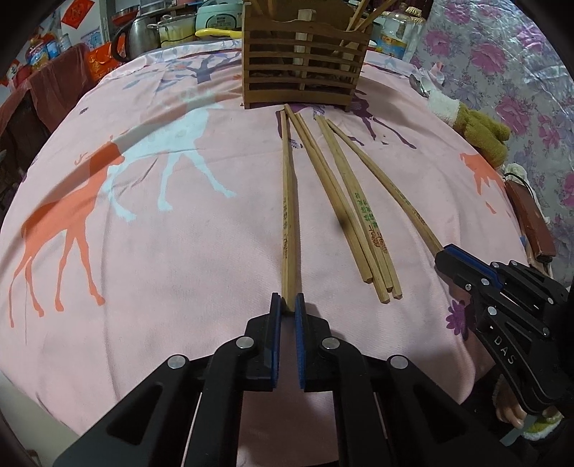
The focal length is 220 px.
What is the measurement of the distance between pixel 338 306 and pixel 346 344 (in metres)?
0.058

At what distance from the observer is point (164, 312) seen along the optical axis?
11.8 centimetres

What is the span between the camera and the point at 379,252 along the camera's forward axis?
0.501 ft

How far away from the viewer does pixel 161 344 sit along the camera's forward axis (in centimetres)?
10.9

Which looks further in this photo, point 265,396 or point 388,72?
point 388,72

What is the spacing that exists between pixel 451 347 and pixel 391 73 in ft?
2.104

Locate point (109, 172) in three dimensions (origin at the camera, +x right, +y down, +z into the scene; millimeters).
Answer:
(-184, -74, 163)

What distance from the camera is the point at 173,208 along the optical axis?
0.502 ft

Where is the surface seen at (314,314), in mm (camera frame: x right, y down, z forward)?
(16, 43, 131)

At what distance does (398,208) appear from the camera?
17.9 cm

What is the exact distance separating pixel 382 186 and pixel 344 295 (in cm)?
11.4

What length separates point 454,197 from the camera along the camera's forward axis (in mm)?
200

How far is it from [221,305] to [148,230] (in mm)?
81

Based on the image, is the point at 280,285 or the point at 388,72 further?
the point at 388,72

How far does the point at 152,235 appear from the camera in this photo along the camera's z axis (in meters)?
0.141

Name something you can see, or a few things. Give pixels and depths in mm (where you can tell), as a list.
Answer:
- metal spoon (418, 86): 385 mm
- pink deer-print cloth (161, 251): 136 mm
- slatted wooden utensil holder (305, 64): 190 mm
- brown case (530, 223)

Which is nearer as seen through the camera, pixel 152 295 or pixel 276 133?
pixel 152 295

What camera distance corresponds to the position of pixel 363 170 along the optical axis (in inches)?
7.71
